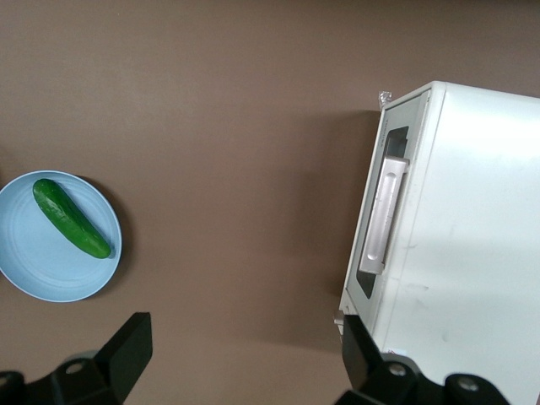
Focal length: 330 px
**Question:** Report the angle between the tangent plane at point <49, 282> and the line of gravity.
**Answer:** about 73 deg

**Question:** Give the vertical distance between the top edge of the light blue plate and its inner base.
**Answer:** about 0.016 metres

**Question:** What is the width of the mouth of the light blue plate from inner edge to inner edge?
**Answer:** about 0.218 metres

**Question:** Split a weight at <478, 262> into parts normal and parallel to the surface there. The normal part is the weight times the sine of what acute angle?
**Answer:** about 89 deg

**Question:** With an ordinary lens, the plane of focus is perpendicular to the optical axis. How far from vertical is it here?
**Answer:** about 81 deg

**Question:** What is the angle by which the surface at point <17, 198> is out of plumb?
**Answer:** about 67 deg

